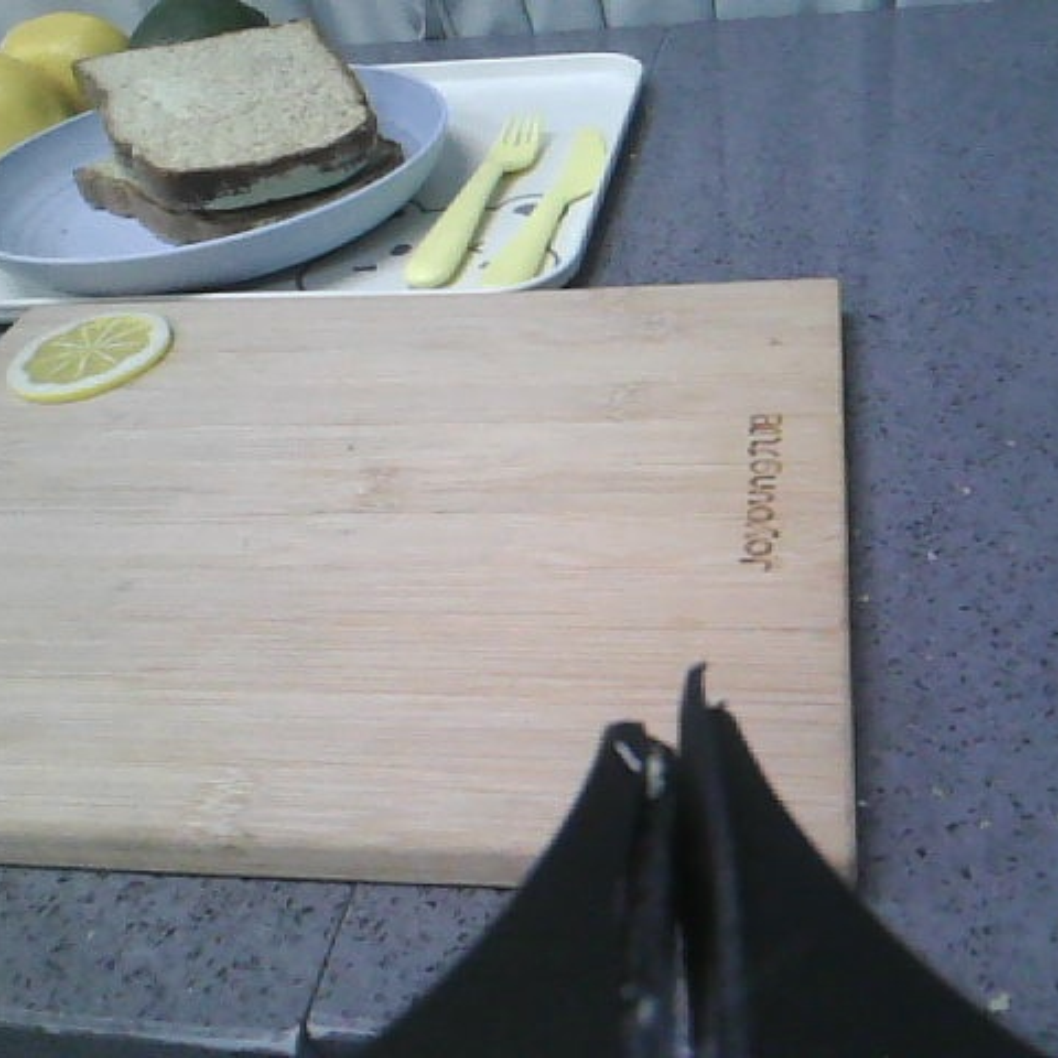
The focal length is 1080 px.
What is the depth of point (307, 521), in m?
0.33
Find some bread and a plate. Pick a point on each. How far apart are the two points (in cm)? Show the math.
Bread: at (250, 115), depth ≈ 48.0 cm
Plate: at (25, 219), depth ≈ 52.2 cm
Difference across the image ≈ 12.7 cm
Depth difference = 52.2 - 48.0 = 4.2 cm
Total distance = sqrt(difference across the image^2 + depth difference^2) = sqrt(12.7^2 + 4.2^2) = 13.4 cm
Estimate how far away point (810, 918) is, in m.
0.08
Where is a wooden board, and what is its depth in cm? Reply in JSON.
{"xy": [318, 596], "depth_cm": 30.2}
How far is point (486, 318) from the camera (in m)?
0.41
